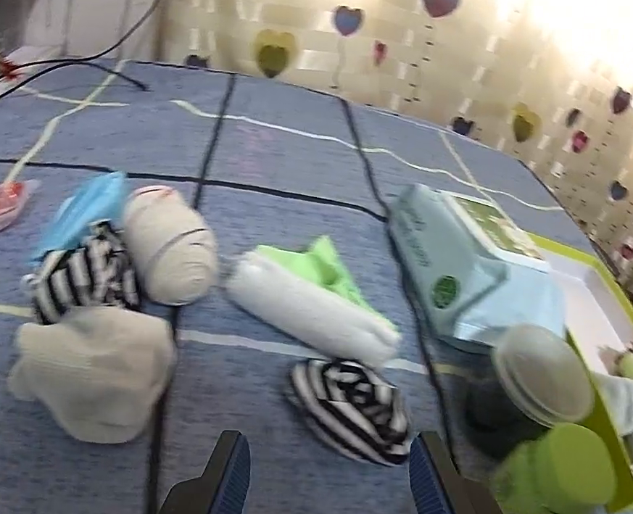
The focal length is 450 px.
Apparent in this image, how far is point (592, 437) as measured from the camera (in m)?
0.195

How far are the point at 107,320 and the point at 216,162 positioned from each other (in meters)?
0.234

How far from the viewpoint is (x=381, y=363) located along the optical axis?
233mm

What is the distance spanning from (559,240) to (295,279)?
1.385ft

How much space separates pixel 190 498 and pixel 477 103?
2.573 ft

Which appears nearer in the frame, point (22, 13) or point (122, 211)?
point (122, 211)

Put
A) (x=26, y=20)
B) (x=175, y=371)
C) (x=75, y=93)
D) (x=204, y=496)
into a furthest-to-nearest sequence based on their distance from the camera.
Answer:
1. (x=26, y=20)
2. (x=75, y=93)
3. (x=175, y=371)
4. (x=204, y=496)

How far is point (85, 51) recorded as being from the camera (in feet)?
2.062

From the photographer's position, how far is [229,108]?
19.64 inches

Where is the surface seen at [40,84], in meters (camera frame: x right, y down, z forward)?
(-0.332, -0.225, 0.441)

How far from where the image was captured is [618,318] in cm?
40.9

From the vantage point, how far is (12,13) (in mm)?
511

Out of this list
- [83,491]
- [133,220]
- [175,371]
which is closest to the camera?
[83,491]

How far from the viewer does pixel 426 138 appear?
634 mm

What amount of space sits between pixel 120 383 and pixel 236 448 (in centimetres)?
9.4

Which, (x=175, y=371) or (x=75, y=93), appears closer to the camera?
(x=175, y=371)

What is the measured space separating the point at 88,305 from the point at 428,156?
484mm

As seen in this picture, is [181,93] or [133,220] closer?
[133,220]

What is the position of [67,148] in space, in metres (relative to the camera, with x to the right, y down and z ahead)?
(-0.221, -0.106, 0.350)

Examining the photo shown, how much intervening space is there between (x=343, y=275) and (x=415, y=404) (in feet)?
0.305

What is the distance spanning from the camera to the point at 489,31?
0.631 m

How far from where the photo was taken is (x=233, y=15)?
0.578 m

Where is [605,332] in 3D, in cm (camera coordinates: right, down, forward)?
(30.8, 6.9, 39.8)
